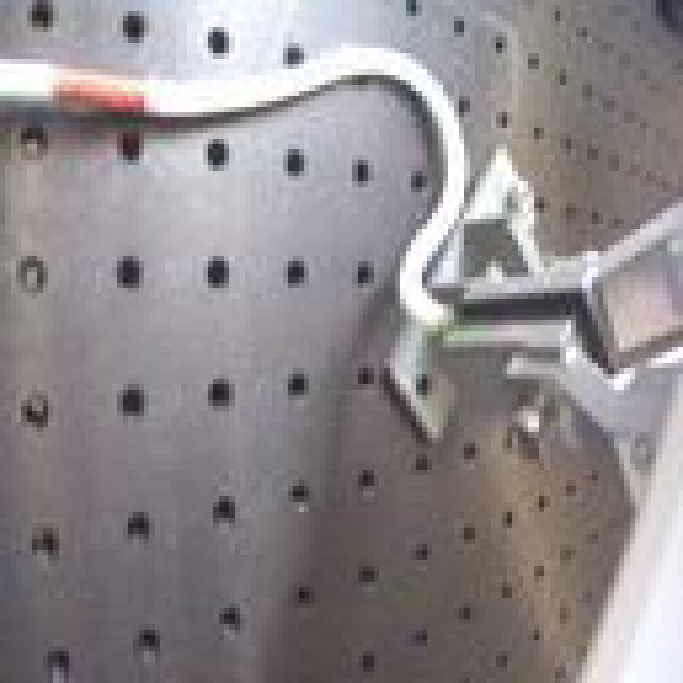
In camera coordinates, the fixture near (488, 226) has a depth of 7.4 inches.
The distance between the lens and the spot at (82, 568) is 5.0 inches.
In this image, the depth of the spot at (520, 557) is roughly 9.1 inches.
